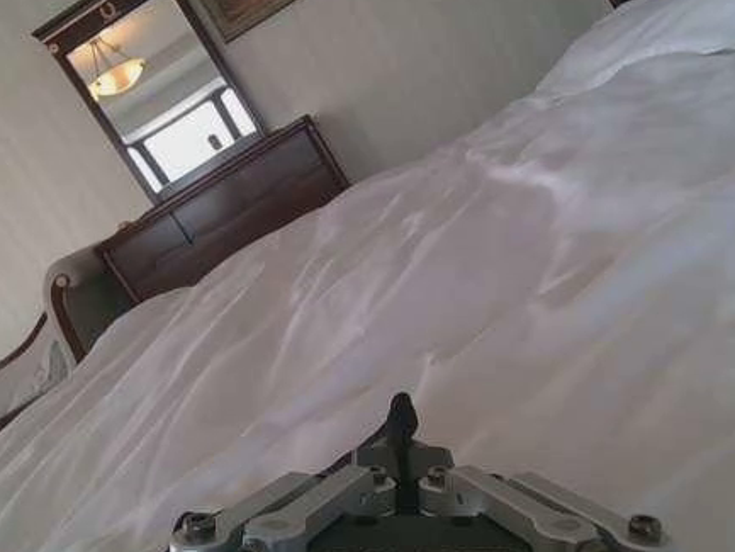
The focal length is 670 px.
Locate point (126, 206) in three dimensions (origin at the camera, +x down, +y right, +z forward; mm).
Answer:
(-357, -1250, 3466)

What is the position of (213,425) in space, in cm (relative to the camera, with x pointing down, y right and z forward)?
(11.1, -11.4, 48.8)

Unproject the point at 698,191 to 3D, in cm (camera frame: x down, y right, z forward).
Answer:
(-5.0, 19.7, 39.7)

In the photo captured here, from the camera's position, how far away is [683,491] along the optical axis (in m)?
0.206

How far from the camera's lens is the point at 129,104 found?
3.332 m

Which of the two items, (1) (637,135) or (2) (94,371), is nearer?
(1) (637,135)

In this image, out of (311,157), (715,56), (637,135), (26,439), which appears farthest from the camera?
(311,157)

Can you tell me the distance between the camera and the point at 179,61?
10.842 feet

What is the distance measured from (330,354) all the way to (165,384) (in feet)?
0.836

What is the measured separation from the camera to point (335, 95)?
3.395 m

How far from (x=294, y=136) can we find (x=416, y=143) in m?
0.759

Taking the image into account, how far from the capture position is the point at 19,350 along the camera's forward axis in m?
3.520

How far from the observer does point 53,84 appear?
3328mm

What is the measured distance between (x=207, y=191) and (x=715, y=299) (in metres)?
2.876

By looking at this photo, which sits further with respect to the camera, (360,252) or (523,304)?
(360,252)

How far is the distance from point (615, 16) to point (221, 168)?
2056 mm

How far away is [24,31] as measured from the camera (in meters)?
3.273

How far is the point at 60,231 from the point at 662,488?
369.7cm

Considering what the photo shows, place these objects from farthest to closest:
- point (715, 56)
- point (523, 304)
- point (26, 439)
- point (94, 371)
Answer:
point (94, 371) > point (26, 439) > point (715, 56) > point (523, 304)

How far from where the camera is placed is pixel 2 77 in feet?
10.861

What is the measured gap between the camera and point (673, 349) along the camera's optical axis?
0.274 m

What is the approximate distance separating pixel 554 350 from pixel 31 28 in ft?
11.925

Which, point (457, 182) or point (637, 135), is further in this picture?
point (457, 182)
